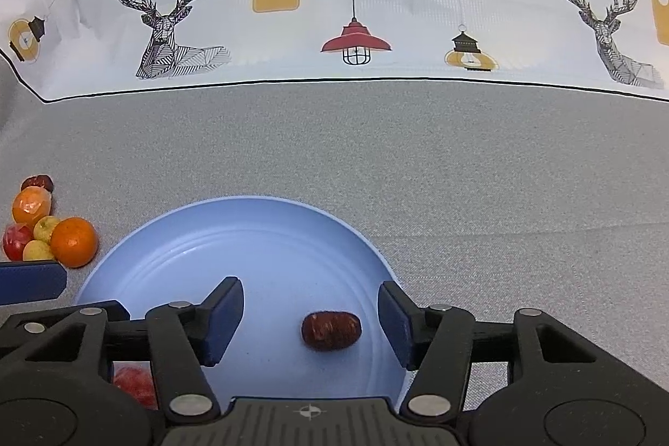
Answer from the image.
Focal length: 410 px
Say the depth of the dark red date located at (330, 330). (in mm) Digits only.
208
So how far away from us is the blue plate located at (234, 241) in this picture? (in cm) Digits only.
26.9
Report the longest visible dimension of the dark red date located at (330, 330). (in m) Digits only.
0.033
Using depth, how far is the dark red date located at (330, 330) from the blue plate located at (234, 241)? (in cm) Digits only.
9.6
